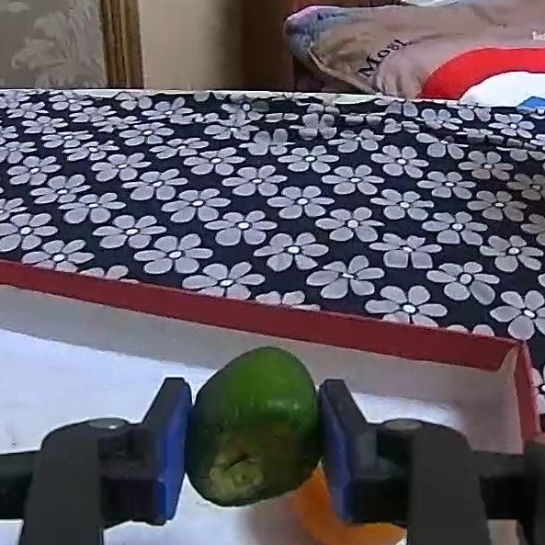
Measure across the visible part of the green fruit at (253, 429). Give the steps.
Real size ≈ 3.2 cm
Endpoints: (253, 349), (253, 503)
Size in pixels = 503 − 349 = 154 px
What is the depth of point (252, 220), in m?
0.397
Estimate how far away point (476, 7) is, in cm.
120.8
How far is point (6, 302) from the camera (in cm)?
29.1
